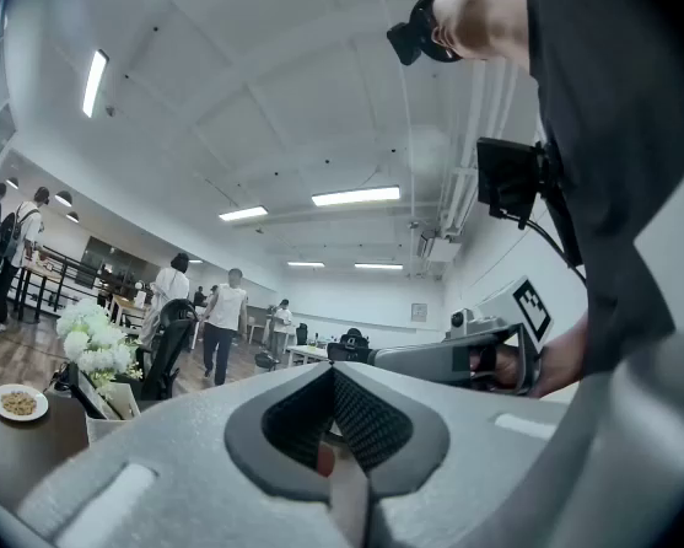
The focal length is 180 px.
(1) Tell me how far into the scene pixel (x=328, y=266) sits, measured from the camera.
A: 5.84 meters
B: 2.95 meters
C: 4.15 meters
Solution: A
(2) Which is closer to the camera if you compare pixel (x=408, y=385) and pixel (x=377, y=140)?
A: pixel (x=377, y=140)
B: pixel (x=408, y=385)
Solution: B
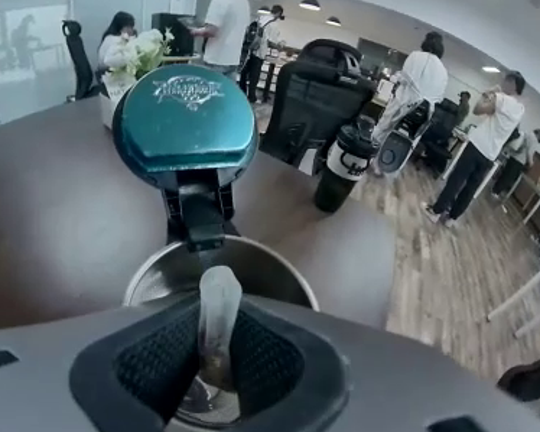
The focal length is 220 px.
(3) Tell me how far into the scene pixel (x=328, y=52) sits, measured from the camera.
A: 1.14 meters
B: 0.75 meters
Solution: B
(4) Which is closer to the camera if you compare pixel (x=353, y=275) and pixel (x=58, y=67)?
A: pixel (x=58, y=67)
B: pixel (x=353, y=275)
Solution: B
